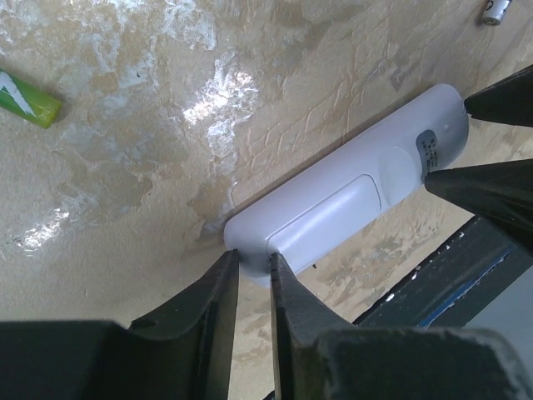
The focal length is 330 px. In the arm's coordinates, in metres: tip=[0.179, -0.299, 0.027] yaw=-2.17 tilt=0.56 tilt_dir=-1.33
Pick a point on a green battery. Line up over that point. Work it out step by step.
Green battery: pixel (21, 99)
Going straight down, the gripper lands at: (253, 256)
Error right in the image ≈ -0.072 m
Error up in the image ≈ 0.071 m
Image right, in the arm's axes = (cos(yaw), sin(yaw)) = (cos(-2.17), sin(-2.17)) = (-0.564, -0.826)
Image up, in the arm's axes = (-sin(yaw), cos(yaw)) = (0.826, -0.564)
Move = error right · image right + error up · image up = -0.072 · (-0.564, -0.826) + 0.071 · (0.826, -0.564) = (0.099, 0.019) m
Goal = tip + move = (0.179, -0.299) + (0.099, 0.019) = (0.278, -0.280) m
Distance to move = √(0.099² + 0.019²) = 0.101 m
Lined up to begin with (within 0.02 m)? 0.101 ≥ 0.02, so no
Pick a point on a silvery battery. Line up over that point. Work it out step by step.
Silvery battery: pixel (489, 18)
Going straight down, the gripper lands at: (253, 256)
Error right in the image ≈ 0.131 m
Error up in the image ≈ 0.101 m
Image right, in the arm's axes = (cos(yaw), sin(yaw)) = (cos(-2.17), sin(-2.17)) = (-0.564, -0.826)
Image up, in the arm's axes = (-sin(yaw), cos(yaw)) = (0.826, -0.564)
Move = error right · image right + error up · image up = 0.131 · (-0.564, -0.826) + 0.101 · (0.826, -0.564) = (0.010, -0.165) m
Goal = tip + move = (0.179, -0.299) + (0.010, -0.165) = (0.189, -0.464) m
Distance to move = √(0.010² + (-0.165)²) = 0.165 m
Lined up to begin with (within 0.02 m)? 0.165 ≥ 0.02, so no
